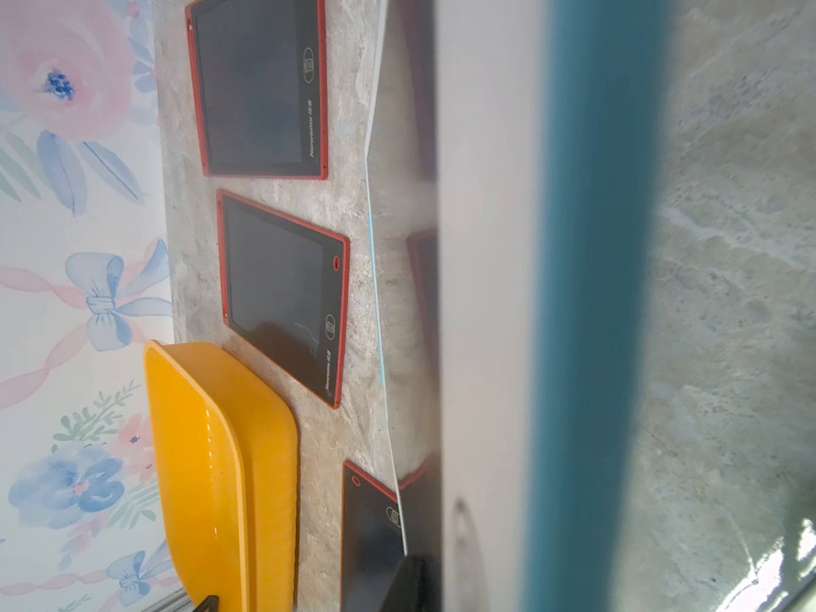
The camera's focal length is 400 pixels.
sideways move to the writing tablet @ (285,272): Left 17.6 centimetres.
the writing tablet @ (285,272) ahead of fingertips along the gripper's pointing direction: 33.0 centimetres.
